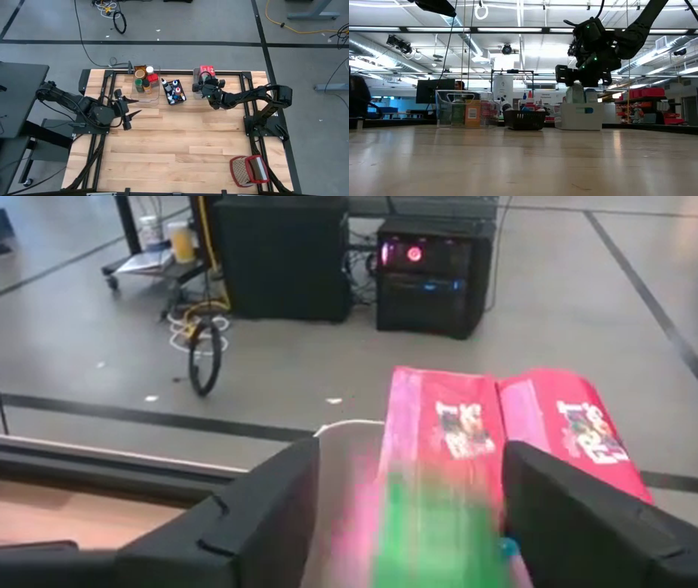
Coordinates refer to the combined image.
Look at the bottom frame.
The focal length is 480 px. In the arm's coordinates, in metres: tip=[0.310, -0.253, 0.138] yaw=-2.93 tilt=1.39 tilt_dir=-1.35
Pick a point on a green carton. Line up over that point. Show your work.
Green carton: at (426, 552)
Spot straight below the gripper: (418, 547)
Offset right in the picture ~ 0.002 m
Offset up in the picture ~ -0.001 m
Picture right, in the arm's axes = (cos(yaw), sin(yaw)) = (cos(-2.93), sin(-2.93)) = (-0.978, -0.210)
Picture up, in the arm's axes = (-sin(yaw), cos(yaw)) = (0.210, -0.978)
Move = offset right * picture right + offset up * picture up = 0.002 * (-0.978, -0.210) + (-0.001) * (0.210, -0.978) = (-0.002, 0.001) m
New position = tip + move = (0.310, -0.253) + (-0.002, 0.001) = (0.308, -0.252) m
Distance to move = sqrt((-0.002)**2 + 0.001**2) = 0.002 m
Lined up before the move (within 0.02 m)? 0.002 < 0.02, so yes
